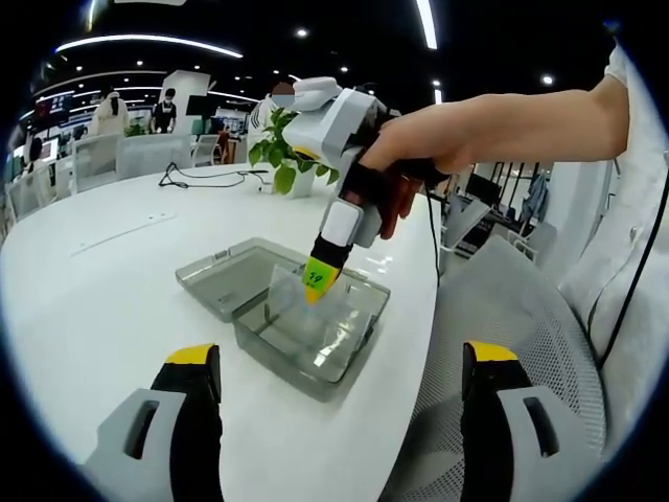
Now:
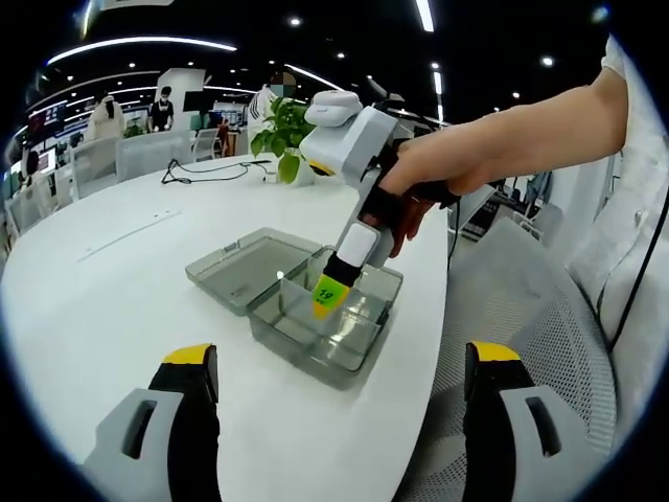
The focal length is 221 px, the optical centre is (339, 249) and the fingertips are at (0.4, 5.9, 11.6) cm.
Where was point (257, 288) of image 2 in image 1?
[244, 295]
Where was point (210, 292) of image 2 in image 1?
[198, 297]
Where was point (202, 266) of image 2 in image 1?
[192, 271]
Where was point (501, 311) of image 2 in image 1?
[490, 329]
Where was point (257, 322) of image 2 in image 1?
[242, 330]
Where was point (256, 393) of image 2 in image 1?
[238, 399]
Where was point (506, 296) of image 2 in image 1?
[496, 315]
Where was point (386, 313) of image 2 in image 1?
[370, 327]
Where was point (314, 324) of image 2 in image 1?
[298, 334]
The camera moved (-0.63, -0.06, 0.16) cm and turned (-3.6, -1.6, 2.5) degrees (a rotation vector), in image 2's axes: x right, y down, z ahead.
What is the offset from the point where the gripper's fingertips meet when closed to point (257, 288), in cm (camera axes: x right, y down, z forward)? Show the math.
Match in image 1: (244, 295)
Lens distortion: small
Without the rotation = (244, 295) rotated by (3.6, 1.6, -2.5) degrees = (254, 284)
Parallax in y = 284 − 288 = -4 px, too small to triangulate
Depth by eye ≈ 23.3 cm
Right of the camera ≈ -9.1 cm
Down from the camera ≈ 4.3 cm
Offset = (right, down, depth) − fingertips = (-9.1, 4.3, 23.3) − (0.4, 5.9, 11.6) = (-9.5, -1.6, 11.7) cm
Between the fingers? no
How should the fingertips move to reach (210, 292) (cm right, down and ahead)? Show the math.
Match in image 1: (198, 297)
Lens distortion: too large to triangulate
Depth by eye ≈ 20.8 cm
Right of the camera ≈ -14.0 cm
Down from the camera ≈ 4.6 cm
Offset = (right, down, depth) − fingertips = (-14.0, 4.6, 20.8) − (0.4, 5.9, 11.6) = (-14.4, -1.3, 9.2) cm
Between the fingers? no
